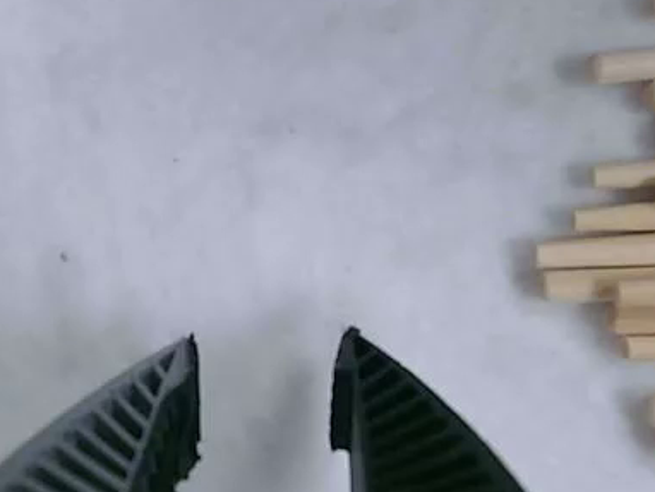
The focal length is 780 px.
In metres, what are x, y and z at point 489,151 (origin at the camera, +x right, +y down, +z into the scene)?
(0.026, -0.015, 0.132)

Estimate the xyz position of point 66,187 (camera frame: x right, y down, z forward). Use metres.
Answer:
(-0.046, -0.010, 0.132)

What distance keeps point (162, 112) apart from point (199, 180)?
14 mm

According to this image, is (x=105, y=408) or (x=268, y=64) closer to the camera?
(x=105, y=408)

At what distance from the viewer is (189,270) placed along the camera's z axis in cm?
13.1

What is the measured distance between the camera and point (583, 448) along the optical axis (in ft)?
0.425

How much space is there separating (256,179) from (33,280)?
0.043m

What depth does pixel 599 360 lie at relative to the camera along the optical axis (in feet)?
0.427

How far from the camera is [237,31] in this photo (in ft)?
0.437

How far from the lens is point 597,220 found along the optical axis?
125mm

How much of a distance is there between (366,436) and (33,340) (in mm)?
61

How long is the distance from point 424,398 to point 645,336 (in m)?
0.036

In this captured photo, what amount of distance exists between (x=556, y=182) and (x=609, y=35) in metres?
0.026

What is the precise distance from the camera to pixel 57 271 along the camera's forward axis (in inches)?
5.16

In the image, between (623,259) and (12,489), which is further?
(623,259)

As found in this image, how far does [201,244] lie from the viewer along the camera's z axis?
0.131 meters

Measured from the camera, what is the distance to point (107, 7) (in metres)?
0.133

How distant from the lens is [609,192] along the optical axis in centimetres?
13.1

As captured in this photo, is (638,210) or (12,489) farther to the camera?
(638,210)

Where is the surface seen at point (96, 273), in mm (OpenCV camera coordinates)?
(-40, 5, 131)
